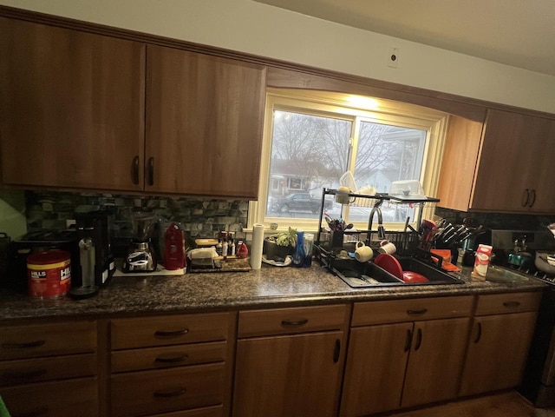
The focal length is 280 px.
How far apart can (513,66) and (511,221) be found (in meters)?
1.38

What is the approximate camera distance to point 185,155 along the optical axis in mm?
1461

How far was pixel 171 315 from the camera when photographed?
1.28 metres

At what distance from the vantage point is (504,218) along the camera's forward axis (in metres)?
2.63

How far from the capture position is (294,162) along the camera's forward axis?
6.96 feet

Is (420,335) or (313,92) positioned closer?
(420,335)

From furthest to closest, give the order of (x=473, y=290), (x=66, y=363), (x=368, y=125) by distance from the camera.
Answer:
1. (x=368, y=125)
2. (x=473, y=290)
3. (x=66, y=363)

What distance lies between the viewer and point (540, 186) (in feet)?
7.23

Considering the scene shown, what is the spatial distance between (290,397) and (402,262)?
1.27 meters

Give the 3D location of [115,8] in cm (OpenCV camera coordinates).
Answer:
(-76, -94, 132)

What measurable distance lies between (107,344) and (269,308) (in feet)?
2.38

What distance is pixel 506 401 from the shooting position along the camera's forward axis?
1.99 metres

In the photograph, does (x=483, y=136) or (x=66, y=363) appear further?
(x=483, y=136)

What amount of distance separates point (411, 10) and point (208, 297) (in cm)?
181

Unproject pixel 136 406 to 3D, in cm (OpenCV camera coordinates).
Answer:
(-65, 91, 129)

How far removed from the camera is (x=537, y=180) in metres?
2.18

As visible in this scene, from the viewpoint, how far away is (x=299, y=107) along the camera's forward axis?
2.03 m

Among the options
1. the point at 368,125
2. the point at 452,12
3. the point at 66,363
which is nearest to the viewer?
the point at 66,363

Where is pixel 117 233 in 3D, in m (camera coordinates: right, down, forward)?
(-0.99, 0.15, 1.73)

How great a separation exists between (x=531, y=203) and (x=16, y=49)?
335 cm

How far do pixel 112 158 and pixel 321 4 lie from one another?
135cm

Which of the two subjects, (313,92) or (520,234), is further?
(520,234)

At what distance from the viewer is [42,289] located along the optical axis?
1209 mm
